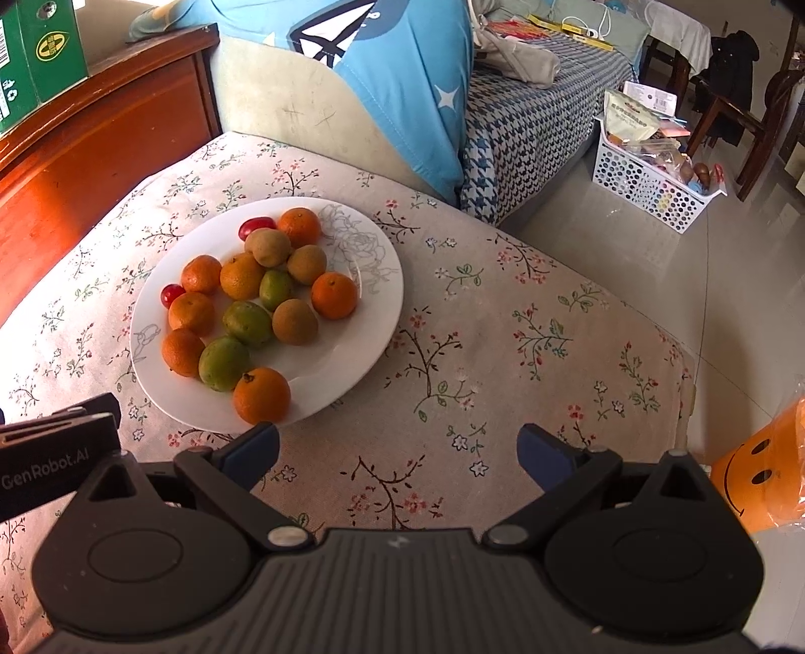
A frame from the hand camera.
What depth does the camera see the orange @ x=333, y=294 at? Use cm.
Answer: Looks like 22.5 centimetres.
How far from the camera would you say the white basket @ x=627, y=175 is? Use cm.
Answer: Approximately 86.4 centimetres.
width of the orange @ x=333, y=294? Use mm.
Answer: About 29 millimetres, judging by the image.
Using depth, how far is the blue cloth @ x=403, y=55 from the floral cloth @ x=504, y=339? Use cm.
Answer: Straight line: 22.5 centimetres.
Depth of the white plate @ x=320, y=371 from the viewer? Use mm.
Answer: Around 218 millimetres.
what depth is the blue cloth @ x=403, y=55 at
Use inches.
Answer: Close to 8.8 inches.
